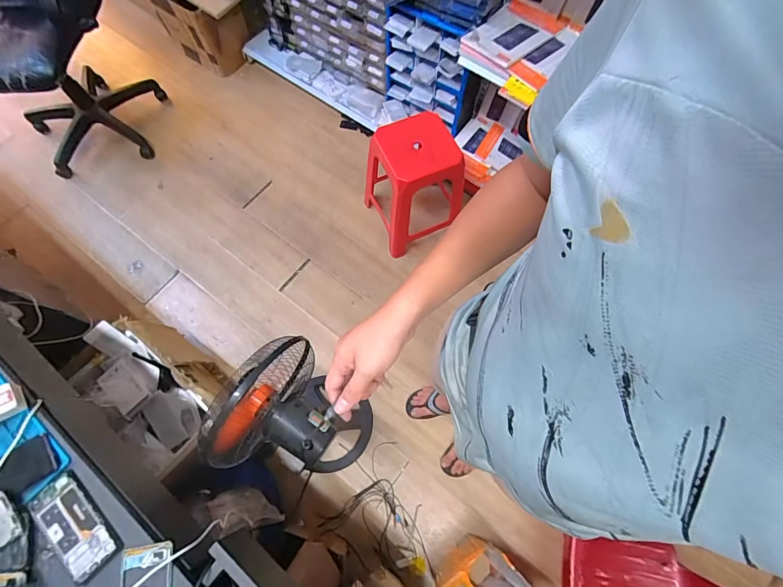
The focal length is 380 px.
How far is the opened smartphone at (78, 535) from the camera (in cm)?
58.8
